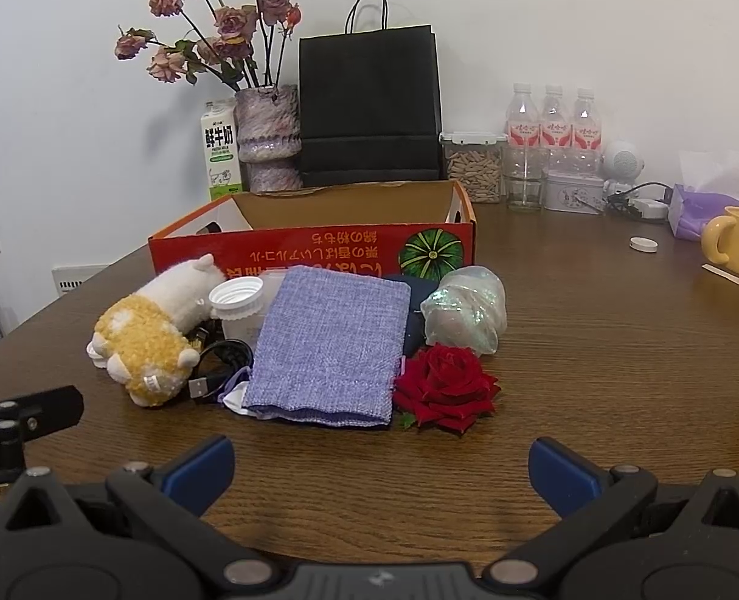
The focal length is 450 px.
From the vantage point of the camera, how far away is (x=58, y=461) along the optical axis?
0.236 metres

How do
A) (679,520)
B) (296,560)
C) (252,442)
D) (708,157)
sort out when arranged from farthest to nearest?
(708,157) → (252,442) → (296,560) → (679,520)

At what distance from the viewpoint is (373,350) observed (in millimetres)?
289

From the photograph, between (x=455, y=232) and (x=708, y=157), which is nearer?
(x=455, y=232)

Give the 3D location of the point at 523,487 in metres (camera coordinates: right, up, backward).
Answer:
(0.078, -0.094, -0.206)

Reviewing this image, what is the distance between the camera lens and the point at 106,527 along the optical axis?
2.84 inches

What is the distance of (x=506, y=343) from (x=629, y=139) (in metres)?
0.689

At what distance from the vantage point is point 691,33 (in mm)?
621

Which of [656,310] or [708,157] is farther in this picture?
[708,157]

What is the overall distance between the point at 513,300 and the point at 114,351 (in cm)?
33.8

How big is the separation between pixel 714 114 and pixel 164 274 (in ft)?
3.311

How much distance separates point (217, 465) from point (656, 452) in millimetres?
233

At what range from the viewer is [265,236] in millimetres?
413

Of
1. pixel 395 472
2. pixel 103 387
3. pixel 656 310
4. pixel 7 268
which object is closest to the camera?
pixel 395 472

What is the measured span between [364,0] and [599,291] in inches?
28.82

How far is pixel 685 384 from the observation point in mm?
263

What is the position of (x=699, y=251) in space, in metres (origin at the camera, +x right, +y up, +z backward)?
(0.472, 0.079, -0.523)

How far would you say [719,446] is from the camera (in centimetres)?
20.3

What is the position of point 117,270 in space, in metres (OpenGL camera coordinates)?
(-0.377, 0.050, -0.602)

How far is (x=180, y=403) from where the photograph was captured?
293 mm

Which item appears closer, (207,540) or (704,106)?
(207,540)

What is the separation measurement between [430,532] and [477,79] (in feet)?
2.717

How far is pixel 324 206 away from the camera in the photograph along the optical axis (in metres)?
0.626
